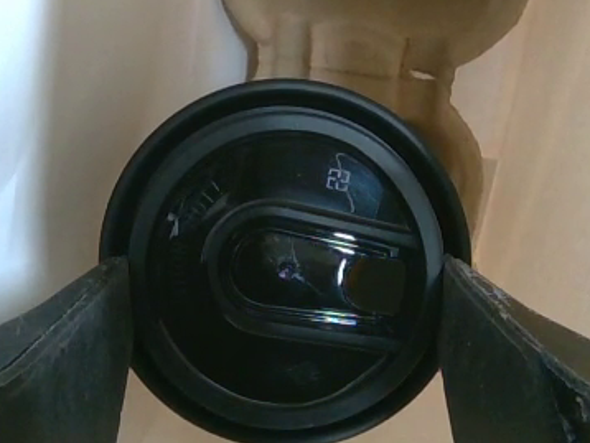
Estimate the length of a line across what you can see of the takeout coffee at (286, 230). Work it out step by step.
Real size ≈ 7.9 cm
Opposite edges: (232, 438), (325, 84)
Apparent size = √((325 − 232)² + (438 − 84)²) = 366 px
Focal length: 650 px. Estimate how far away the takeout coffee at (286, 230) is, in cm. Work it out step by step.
Depth = focal length × real size / apparent size = 650 × 7.9 / 366 = 14.0 cm
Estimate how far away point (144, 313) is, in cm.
13.8
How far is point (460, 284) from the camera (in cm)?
12.4
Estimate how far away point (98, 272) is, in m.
0.13
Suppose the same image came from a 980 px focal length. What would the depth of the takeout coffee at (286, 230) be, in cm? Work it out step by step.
Depth = focal length × real size / apparent size = 980 × 7.9 / 366 = 21.2 cm
